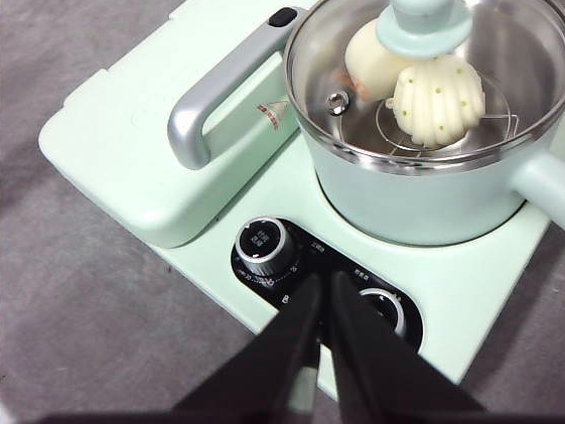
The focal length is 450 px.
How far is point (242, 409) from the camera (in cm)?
6.7
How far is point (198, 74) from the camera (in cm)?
35.8
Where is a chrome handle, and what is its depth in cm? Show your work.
Pixel: (189, 114)
Edge pixels: (176, 157), (265, 21)
Size in the image = √((265 − 176)² + (157 − 21)²) = 163 px
Actual size ≈ 11.2 cm
Depth = focal length × actual size / size in the image = 450 × 11.2 / 163 = 30.9 cm
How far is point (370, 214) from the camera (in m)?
0.27
